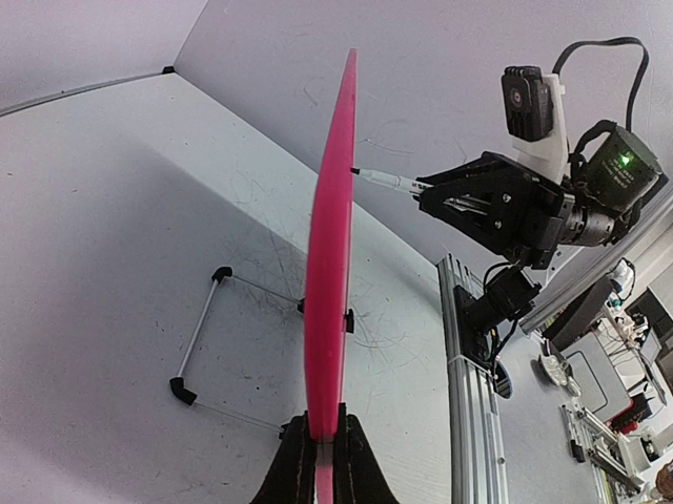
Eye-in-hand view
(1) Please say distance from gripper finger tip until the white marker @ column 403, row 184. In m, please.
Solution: Around 0.182 m, I'd say.
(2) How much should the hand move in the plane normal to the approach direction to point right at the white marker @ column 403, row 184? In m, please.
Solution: Move 0.051 m right and 0.022 m up.
